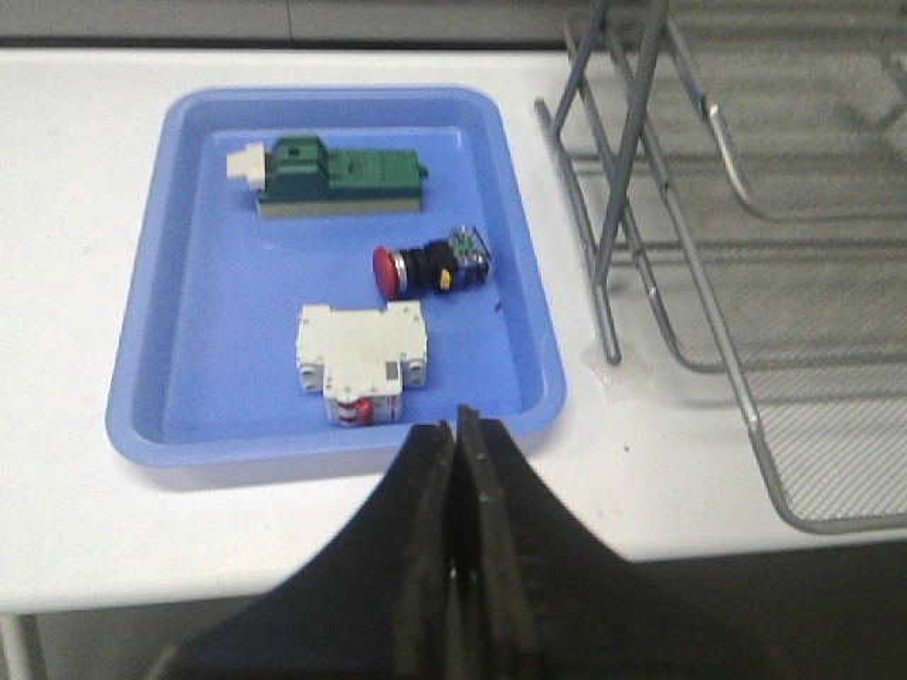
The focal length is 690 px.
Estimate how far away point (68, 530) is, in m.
0.374
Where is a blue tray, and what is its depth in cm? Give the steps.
Location: (206, 390)
Endpoints: (132, 283), (532, 248)
Apparent size = sqrt((532 - 132)^2 + (283 - 248)^2) = 402 px
Physical size ≈ 25.7 cm
Depth = focal length * physical size / apparent size = 690 * 25.7 / 402 = 44.1 cm
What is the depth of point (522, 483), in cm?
9.2
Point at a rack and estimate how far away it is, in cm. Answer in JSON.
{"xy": [775, 276], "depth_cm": 50.3}
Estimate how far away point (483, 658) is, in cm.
7.4
